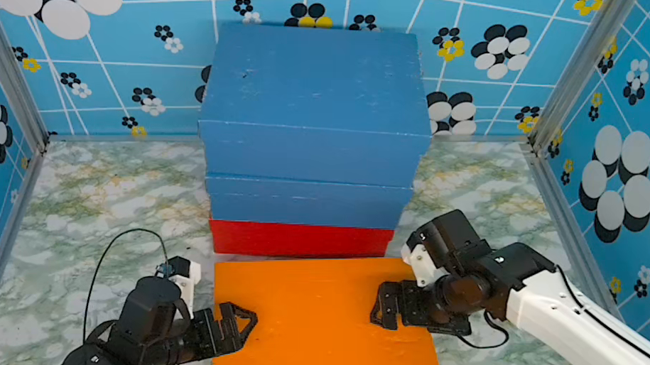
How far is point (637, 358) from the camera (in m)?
0.47
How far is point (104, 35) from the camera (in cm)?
106.1
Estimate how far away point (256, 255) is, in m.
1.04
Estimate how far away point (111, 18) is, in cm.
102.5
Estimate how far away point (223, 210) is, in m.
0.91
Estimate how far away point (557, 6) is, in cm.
100.6
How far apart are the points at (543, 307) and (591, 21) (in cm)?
75.7
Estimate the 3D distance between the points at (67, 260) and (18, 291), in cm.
10.2
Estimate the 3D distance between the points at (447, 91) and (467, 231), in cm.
60.6
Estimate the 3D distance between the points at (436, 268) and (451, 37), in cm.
57.7
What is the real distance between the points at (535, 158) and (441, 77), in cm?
31.4
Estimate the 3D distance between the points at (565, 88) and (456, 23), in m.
0.30
